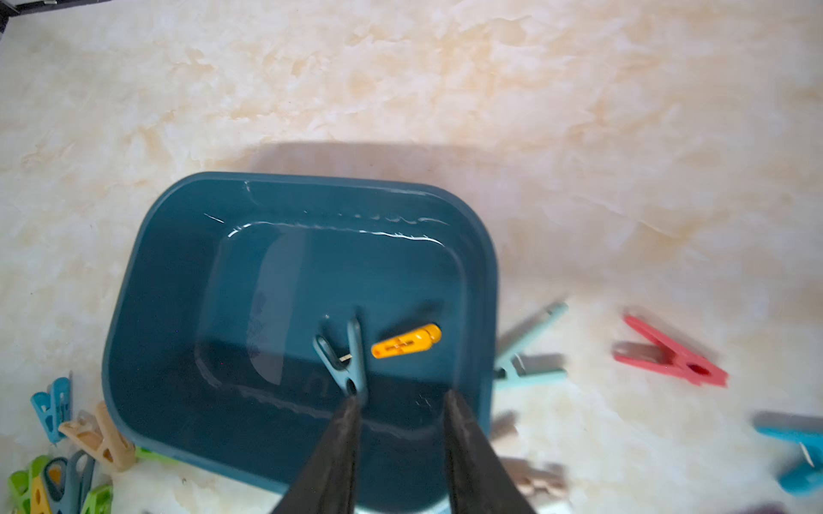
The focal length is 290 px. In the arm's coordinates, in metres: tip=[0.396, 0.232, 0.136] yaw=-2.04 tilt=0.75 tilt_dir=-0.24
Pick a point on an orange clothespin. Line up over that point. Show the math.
Orange clothespin: at (406, 341)
Going straight down, the gripper lands at: (438, 371)
Gap right in the picture ≈ -0.020 m
Gap up in the picture ≈ 0.020 m
Picture right, in the arm's axes = (cos(yaw), sin(yaw)) = (cos(-2.04), sin(-2.04)) = (-0.452, -0.892)
Picture up, in the arm's axes = (-sin(yaw), cos(yaw)) = (0.892, -0.452)
Move = gap right · picture right + gap up · picture up = -0.020 · (-0.452, -0.892) + 0.020 · (0.892, -0.452) = (0.027, 0.009) m
Target = tip + move = (0.396, 0.232) + (0.027, 0.009) = (0.423, 0.241) m
Length of the move = √(0.027² + 0.009²) = 0.028 m
Lined up before the move (within 0.02 m)? 0.028 ≥ 0.02, so no
